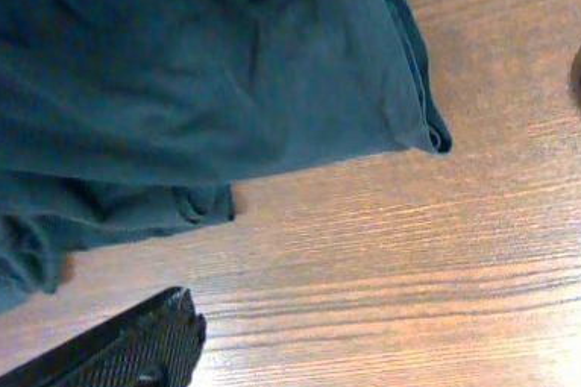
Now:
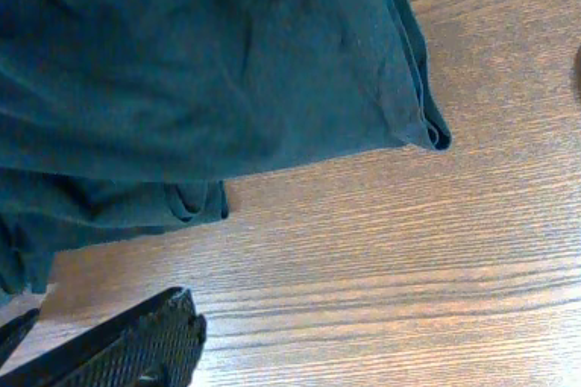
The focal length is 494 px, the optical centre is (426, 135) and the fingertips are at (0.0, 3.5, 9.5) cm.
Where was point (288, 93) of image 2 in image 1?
[294, 98]
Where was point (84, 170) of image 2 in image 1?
[93, 173]
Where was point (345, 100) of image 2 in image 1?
[348, 105]
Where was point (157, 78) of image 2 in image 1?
[166, 84]
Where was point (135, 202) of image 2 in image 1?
[144, 205]
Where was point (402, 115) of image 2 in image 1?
[405, 119]
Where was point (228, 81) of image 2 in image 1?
[235, 86]
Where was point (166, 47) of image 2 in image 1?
[175, 55]
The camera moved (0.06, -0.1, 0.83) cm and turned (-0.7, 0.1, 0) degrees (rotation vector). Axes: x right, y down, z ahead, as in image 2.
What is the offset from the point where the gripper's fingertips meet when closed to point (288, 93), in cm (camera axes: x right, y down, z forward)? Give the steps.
In image 1: (294, 98)
Lens distortion: small
Corrected for the turn = (294, 98) rotated by (0.7, -0.1, 0) degrees = (293, 92)
Disparity in x = 293 − 288 = 5 px, too small to triangulate
Estimated depth ≈ 26.2 cm
Right of the camera = (x − centre x) × depth / focal length = (288 − 426) × 26.2 / 494 = -7.3 cm
Down from the camera = (y − centre y) × depth / focal length = (93 − 135) × 26.2 / 494 = -2.2 cm
Offset = (right, down, depth) − fingertips = (-7.3, -2.2, 26.2) − (0.0, 3.5, 9.5) = (-7.3, -5.7, 16.7) cm
If I closed now, would that point be between the fingertips? no
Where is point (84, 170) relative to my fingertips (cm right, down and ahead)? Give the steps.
In image 1: (93, 173)
Lens distortion: small, but the parallax is too slight for a reliable depth
Estimated depth ≈ 27.9 cm
Right of the camera ≈ -19.6 cm
Down from the camera ≈ 2.0 cm
Offset = (right, down, depth) − fingertips = (-19.6, 2.0, 27.9) − (0.0, 3.5, 9.5) = (-19.6, -1.5, 18.4) cm
If I closed now, would that point be between the fingertips? no
